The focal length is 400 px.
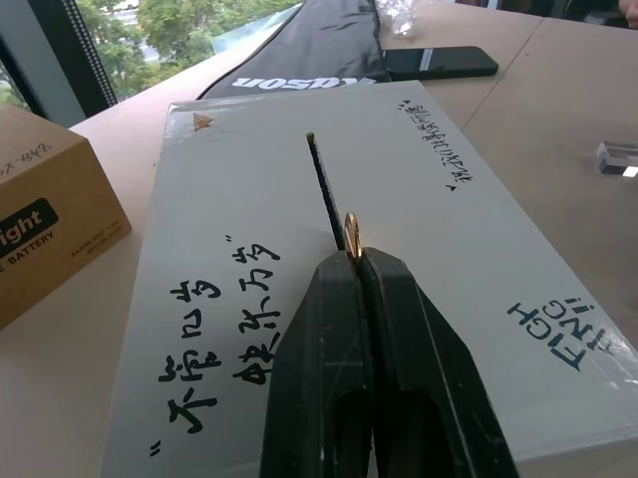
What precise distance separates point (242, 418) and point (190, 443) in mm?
11

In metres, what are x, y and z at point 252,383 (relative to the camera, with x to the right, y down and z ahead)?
(-0.015, 0.033, 0.090)

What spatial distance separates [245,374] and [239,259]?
0.119 ft

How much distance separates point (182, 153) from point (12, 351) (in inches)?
7.55

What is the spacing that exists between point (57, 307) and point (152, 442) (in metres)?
0.234

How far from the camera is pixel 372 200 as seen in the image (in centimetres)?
13.7

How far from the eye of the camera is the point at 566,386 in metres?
0.091

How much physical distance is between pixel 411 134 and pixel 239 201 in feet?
0.259

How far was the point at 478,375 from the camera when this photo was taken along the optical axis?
60 millimetres

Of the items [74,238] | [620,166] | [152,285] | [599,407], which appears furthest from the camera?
[620,166]

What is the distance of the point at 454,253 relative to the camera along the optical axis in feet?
0.401

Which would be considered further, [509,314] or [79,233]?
[79,233]

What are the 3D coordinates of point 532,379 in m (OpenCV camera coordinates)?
(0.051, 0.033, 0.093)

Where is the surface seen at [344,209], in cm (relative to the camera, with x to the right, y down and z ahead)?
(0.9, -1.0, 13.4)

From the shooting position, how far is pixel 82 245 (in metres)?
0.280

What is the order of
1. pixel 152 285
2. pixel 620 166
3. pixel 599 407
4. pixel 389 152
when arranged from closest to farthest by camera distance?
pixel 599 407
pixel 152 285
pixel 389 152
pixel 620 166

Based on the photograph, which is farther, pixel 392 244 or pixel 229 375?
pixel 392 244

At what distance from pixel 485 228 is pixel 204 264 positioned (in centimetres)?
9.0

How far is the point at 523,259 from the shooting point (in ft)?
0.392

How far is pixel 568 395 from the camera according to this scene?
9.0cm

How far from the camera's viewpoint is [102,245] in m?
0.293

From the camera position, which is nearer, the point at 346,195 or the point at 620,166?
the point at 346,195

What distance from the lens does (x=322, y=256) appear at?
0.116m
